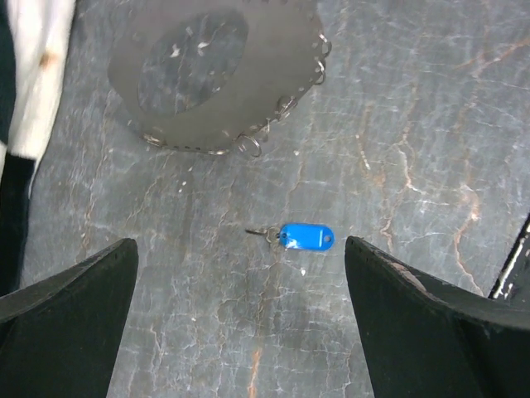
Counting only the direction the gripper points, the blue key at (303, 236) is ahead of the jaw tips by 9.4 cm.
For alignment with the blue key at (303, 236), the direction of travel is right.
